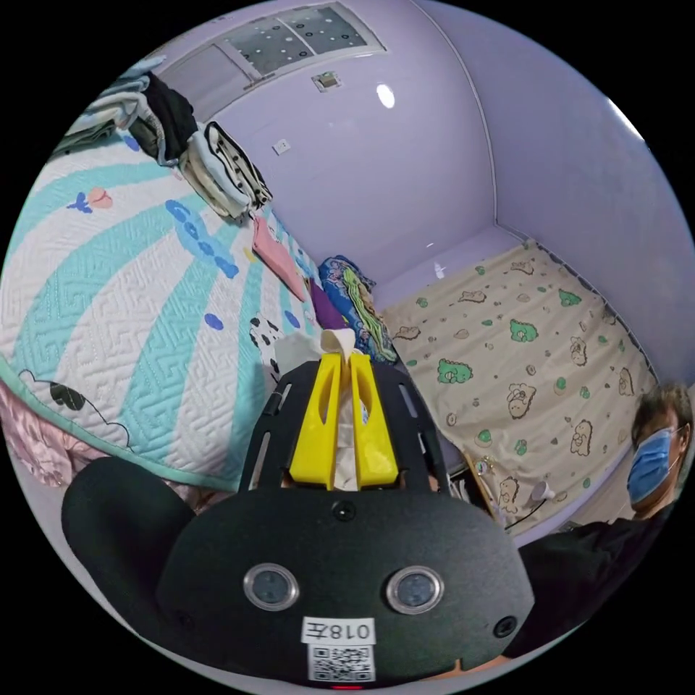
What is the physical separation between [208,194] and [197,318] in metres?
0.616

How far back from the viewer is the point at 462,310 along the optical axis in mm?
1959

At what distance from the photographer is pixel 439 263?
8.344 feet

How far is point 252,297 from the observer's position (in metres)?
0.585

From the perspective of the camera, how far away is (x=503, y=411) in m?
1.398

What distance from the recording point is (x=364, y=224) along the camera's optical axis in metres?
2.066

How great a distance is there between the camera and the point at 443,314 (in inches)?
80.81

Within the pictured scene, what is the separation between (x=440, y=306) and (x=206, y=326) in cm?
226.0

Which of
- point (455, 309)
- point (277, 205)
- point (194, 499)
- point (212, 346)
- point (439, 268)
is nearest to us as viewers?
point (194, 499)

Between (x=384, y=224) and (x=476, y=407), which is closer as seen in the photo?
(x=476, y=407)

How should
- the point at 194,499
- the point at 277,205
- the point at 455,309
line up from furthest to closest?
the point at 455,309 → the point at 277,205 → the point at 194,499

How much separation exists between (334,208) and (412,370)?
1.860 metres

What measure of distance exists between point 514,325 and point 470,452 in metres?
1.306

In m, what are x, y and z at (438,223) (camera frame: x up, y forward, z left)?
(1.758, 2.274, -1.195)

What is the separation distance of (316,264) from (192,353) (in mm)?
2242

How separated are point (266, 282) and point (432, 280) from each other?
2289 millimetres

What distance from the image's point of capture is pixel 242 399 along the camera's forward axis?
13.49 inches

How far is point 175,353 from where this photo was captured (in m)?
0.240

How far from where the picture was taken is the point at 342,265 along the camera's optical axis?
7.308 ft

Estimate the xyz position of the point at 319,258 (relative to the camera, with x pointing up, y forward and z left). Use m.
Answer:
(1.111, 2.231, 0.361)

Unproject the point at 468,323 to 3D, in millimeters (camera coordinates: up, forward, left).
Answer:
(306, 1866, -1208)

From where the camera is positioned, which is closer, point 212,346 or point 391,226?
point 212,346
